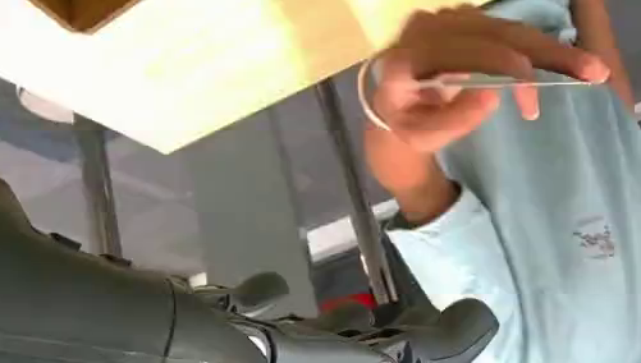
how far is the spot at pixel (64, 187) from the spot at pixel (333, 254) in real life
1.71 m
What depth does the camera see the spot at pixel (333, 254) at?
3.50 m
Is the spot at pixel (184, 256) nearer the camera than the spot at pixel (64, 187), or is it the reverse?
The spot at pixel (64, 187)
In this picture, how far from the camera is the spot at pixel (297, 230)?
1.11 m
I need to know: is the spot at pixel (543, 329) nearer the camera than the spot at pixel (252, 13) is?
No
